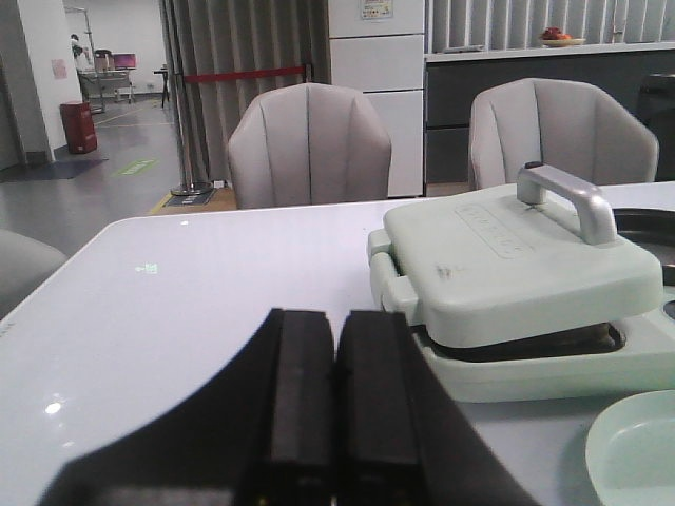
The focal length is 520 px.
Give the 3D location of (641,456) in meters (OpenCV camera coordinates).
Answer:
(0.197, 0.148, 0.338)

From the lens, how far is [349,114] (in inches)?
62.19

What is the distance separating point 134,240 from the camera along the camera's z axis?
2.668 feet

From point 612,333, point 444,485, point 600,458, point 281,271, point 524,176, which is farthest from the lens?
point 281,271

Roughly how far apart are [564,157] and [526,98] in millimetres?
187

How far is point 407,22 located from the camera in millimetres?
3105

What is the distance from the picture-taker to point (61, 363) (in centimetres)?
49.4

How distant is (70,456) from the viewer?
0.38 metres

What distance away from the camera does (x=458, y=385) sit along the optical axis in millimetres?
359

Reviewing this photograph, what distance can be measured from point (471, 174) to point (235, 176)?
675mm

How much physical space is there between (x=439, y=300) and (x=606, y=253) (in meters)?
0.13

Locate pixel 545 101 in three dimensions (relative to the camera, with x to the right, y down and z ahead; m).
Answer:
(0.556, -0.343, 1.395)

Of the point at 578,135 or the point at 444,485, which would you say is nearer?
the point at 444,485

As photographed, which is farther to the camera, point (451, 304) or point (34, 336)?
point (34, 336)

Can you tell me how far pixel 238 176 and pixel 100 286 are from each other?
89.4 cm

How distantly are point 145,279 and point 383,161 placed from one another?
959 mm

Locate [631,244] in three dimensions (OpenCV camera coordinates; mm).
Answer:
(214, 11, 381)

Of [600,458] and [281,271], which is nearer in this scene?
[600,458]

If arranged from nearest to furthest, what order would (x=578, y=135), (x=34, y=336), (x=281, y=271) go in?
(x=34, y=336) → (x=281, y=271) → (x=578, y=135)

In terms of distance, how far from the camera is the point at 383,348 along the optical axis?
3.90 inches

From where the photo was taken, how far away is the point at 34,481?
0.35 meters

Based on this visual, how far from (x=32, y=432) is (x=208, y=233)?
452 mm

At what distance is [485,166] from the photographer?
1296mm
